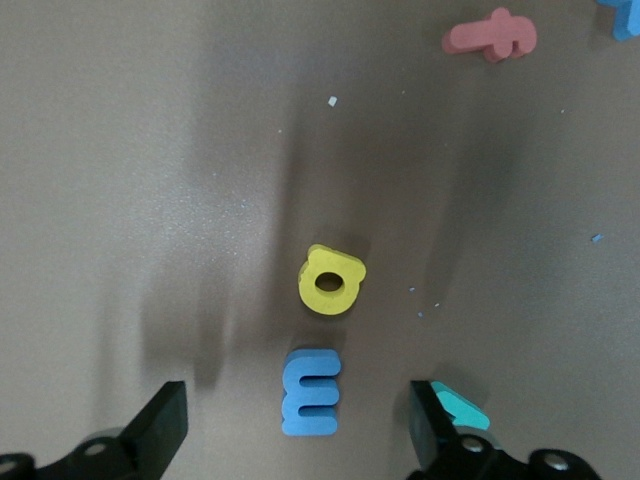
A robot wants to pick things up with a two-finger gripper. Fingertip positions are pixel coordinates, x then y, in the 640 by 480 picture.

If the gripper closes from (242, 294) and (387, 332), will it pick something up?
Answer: No

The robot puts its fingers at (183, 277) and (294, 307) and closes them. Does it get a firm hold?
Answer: No

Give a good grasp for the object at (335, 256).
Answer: [[274, 262], [380, 296]]

